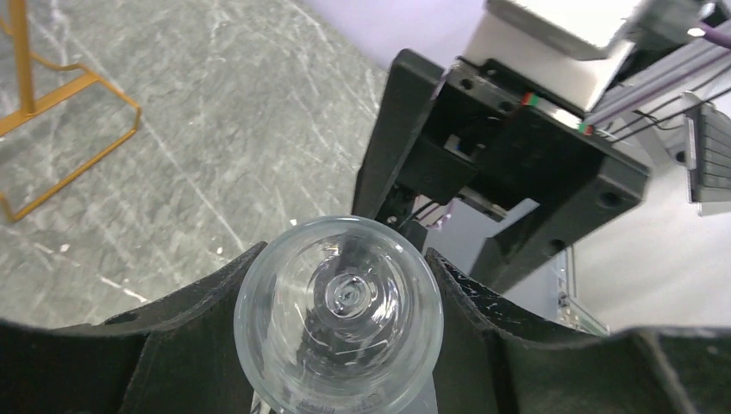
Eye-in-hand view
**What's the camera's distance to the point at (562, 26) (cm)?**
11.7 cm

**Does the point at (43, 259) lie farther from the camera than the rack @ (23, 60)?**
Yes

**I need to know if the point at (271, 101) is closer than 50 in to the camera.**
Yes

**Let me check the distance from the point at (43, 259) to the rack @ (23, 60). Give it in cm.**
17.1 cm

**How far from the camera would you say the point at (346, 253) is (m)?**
0.120 m

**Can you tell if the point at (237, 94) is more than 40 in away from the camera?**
No

